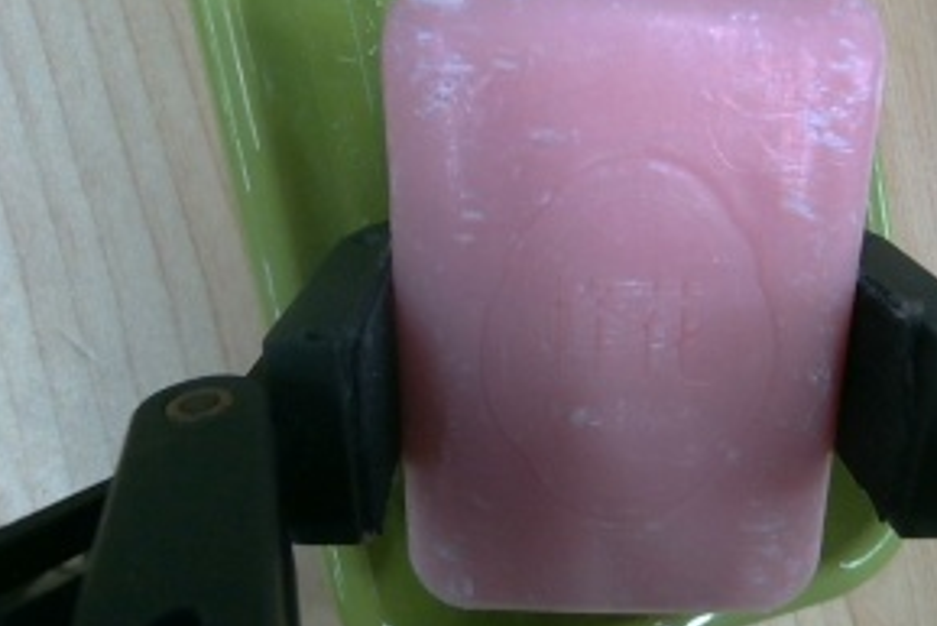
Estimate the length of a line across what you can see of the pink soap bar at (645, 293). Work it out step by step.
Actual span ≈ 4.5 cm
Opposite edges: (397, 293), (851, 293)
Apparent span = 851 - 397 = 454 px
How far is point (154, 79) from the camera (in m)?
0.12
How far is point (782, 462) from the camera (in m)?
0.07
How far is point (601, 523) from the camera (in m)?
0.07
